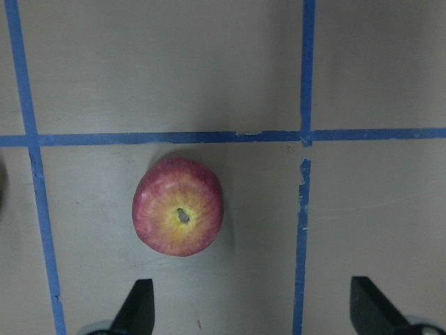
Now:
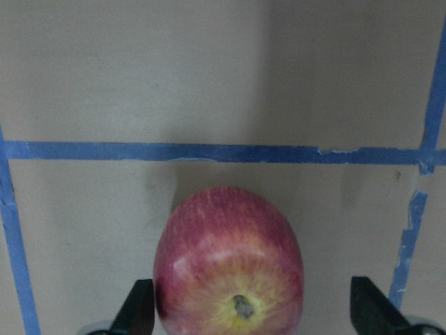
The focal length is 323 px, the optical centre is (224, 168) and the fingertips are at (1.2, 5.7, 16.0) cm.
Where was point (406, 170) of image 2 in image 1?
[294, 145]
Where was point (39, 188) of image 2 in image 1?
[59, 165]
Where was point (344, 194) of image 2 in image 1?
[256, 162]
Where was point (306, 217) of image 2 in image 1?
[232, 177]
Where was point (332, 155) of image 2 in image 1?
[245, 136]
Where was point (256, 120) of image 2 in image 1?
[196, 116]
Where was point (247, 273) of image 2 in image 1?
[182, 193]
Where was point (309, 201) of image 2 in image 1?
[233, 167]
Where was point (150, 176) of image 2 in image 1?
[130, 154]
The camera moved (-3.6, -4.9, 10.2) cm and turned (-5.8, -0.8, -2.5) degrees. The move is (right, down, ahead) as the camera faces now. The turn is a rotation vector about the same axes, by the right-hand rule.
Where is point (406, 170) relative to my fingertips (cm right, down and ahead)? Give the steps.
Match in image 1: (294, 145)
Lens distortion: small
Without the rotation = (294, 145) rotated by (5.8, 0.8, 2.5) degrees = (301, 115)
Disparity in x = 301 - 406 = -105 px
Pixels from centre = 301 - 224 = 77 px
Depth = (focal length · move right - pixels from centre · move ahead) / disparity = (323 · (-3.6) - 77 · 10.2) / (-105) = (-1162.8 - 785.4) / (-105) = -1948.2 / (-105) = 18.6 cm
Right of the camera = (x - centre x) · depth / focal length = (406 - 224) · 18.6 / 323 = 10.5 cm
Down from the camera = (y - centre y) · depth / focal length = (170 - 168) · 18.6 / 323 = 0.1 cm
From the fingertips = (right, down, depth) - fingertips = (10.5, 0.1, 18.6) - (1.2, 5.7, 16.0) = (9.3, -5.6, 2.6) cm
Between the fingers? no
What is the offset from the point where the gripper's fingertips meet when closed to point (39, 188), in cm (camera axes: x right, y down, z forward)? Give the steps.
Match in image 1: (59, 165)
Lens distortion: small
Without the rotation = (59, 165) rotated by (5.8, 0.8, 2.5) degrees = (64, 125)
Disparity in y = 125 - 188 = -63 px
Pixels from centre = 125 - 168 = -43 px
Depth = (focal length · move down - pixels from centre · move ahead) / disparity = (323 · (-4.9) - (-43) · 10.2) / (-63) = (-1582.7 - (-438.6)) / (-63) = -1144.1 / (-63) = 18.2 cm
Right of the camera = (x - centre x) · depth / focal length = (39 - 224) · 18.2 / 323 = -10.4 cm
Down from the camera = (y - centre y) · depth / focal length = (188 - 168) · 18.2 / 323 = 1.1 cm
From the fingertips = (right, down, depth) - fingertips = (-10.4, 1.1, 18.2) - (1.2, 5.7, 16.0) = (-11.6, -4.6, 2.2) cm
Between the fingers? no
